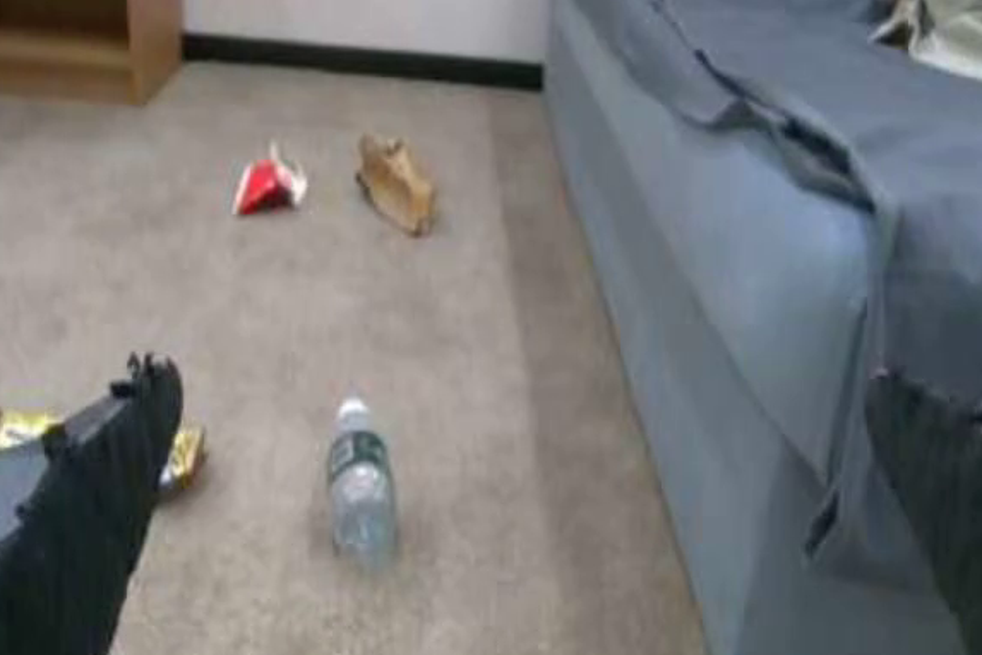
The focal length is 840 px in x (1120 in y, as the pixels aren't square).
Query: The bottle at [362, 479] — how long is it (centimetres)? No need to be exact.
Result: 15 cm
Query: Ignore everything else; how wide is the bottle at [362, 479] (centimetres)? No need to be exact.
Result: 6 cm
